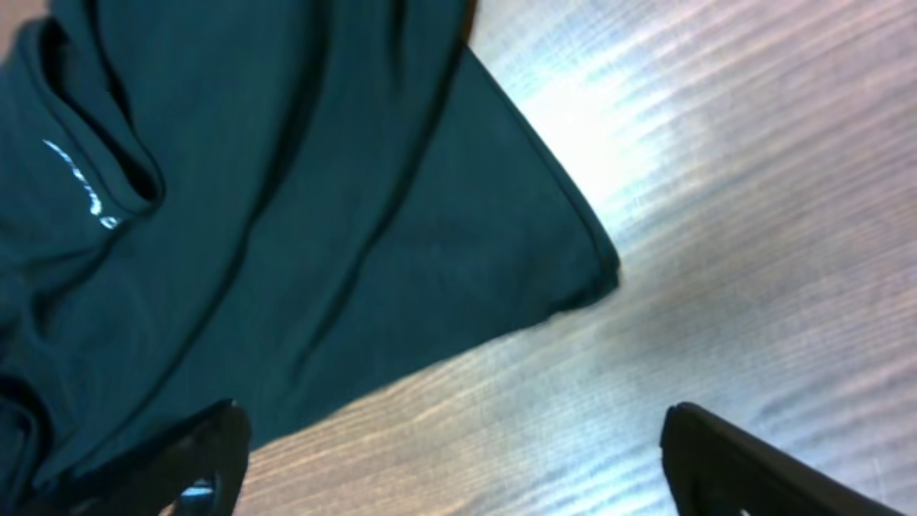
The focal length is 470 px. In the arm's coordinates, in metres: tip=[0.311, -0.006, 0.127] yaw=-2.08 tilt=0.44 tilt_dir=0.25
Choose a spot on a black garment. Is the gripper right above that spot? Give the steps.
Black garment: pixel (297, 215)
Going straight down, the gripper lands at: (543, 298)
Offset right in the image: about -0.139 m
Offset up in the image: about 0.037 m
Image right, in the arm's axes = (cos(yaw), sin(yaw)) = (cos(-2.08), sin(-2.08)) = (-0.487, -0.873)
Image up, in the arm's axes = (-sin(yaw), cos(yaw)) = (0.873, -0.487)
Move = offset right * image right + offset up * image up = -0.139 * (-0.487, -0.873) + 0.037 * (0.873, -0.487) = (0.100, 0.103) m
Target = tip + move = (0.311, -0.006) + (0.100, 0.103) = (0.411, 0.097) m
Distance to move = sqrt(0.100^2 + 0.103^2) = 0.144 m
Lined up (within 0.02 m)? 0.144 >= 0.02, so no
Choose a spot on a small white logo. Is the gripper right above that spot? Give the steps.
Small white logo: pixel (109, 221)
Going straight down, the gripper lands at: (543, 298)
Offset right in the image: about -0.273 m
Offset up in the image: about 0.031 m
Image right, in the arm's axes = (cos(yaw), sin(yaw)) = (cos(-2.08), sin(-2.08)) = (-0.487, -0.873)
Image up, in the arm's axes = (-sin(yaw), cos(yaw)) = (0.873, -0.487)
Move = offset right * image right + offset up * image up = -0.273 * (-0.487, -0.873) + 0.031 * (0.873, -0.487) = (0.160, 0.223) m
Target = tip + move = (0.311, -0.006) + (0.160, 0.223) = (0.471, 0.217) m
Distance to move = sqrt(0.160^2 + 0.223^2) = 0.274 m
Lined up (within 0.02 m)? 0.274 >= 0.02, so no
